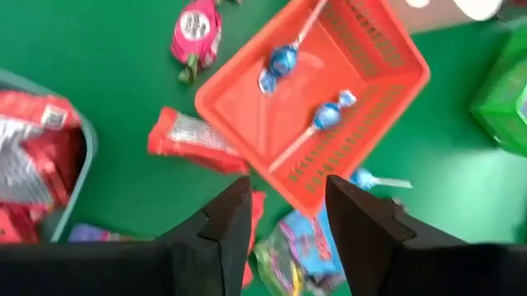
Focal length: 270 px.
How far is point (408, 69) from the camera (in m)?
0.215
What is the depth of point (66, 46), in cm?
17.7
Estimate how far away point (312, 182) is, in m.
0.206
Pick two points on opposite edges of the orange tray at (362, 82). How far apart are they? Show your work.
Physical size ≈ 11.6 cm
Edges: (262, 28), (377, 141)
Size in the image = √((377 - 262)² + (141 - 28)²) = 161 px
